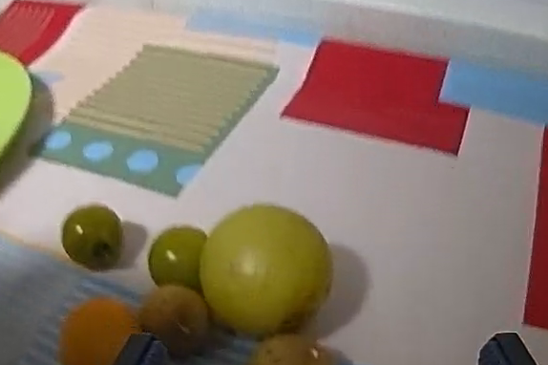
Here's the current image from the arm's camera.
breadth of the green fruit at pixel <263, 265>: 47 millimeters
